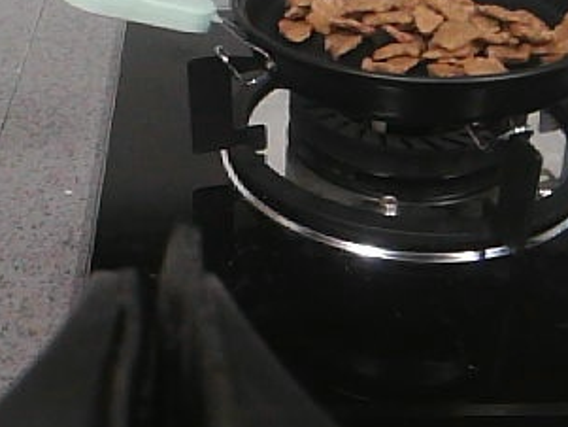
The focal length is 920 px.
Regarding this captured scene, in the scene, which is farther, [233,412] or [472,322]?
[472,322]

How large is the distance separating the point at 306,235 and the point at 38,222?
12.4 centimetres

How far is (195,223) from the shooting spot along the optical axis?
0.421m

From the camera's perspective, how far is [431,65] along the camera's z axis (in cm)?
39.6

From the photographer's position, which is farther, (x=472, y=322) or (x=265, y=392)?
(x=472, y=322)

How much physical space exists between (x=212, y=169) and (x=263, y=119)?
36 mm

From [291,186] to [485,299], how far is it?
9.4 centimetres

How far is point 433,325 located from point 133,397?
29.1 centimetres

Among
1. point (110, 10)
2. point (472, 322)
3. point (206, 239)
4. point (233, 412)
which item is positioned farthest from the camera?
point (206, 239)

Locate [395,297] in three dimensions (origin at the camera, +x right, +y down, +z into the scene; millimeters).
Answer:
(44, 33, 385)

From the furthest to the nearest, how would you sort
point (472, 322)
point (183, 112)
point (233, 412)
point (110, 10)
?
point (183, 112)
point (472, 322)
point (110, 10)
point (233, 412)

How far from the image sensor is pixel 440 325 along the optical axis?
1.228 feet

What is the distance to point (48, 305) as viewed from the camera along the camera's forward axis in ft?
1.245

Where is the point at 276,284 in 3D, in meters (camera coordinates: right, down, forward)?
(-0.003, 0.029, 0.390)

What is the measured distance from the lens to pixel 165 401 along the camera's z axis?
0.103 metres

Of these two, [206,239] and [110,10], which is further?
[206,239]

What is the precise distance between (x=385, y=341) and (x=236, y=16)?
0.146m

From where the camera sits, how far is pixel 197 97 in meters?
0.419

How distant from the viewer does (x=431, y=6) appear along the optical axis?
0.425 meters

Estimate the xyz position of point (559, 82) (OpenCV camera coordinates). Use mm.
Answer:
(104, -50, 366)

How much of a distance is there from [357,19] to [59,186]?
0.538ft

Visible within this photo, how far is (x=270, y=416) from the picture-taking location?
0.085 metres

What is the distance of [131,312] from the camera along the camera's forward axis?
106mm
